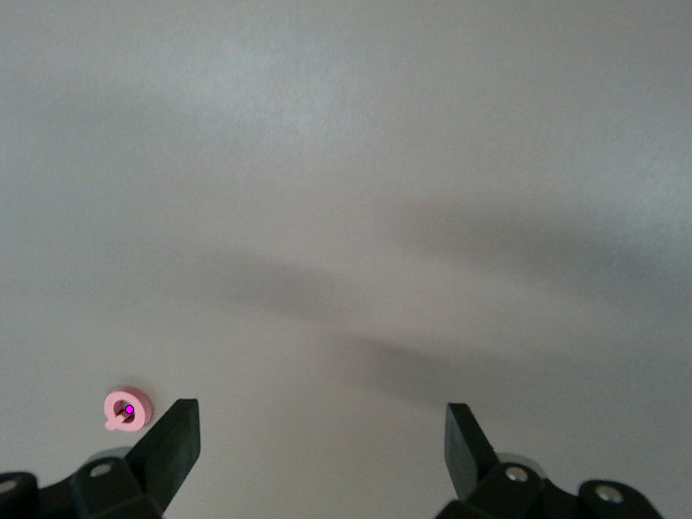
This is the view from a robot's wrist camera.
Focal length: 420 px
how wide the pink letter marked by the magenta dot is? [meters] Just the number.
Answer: 0.035
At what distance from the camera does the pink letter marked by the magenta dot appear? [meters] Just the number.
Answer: 0.305
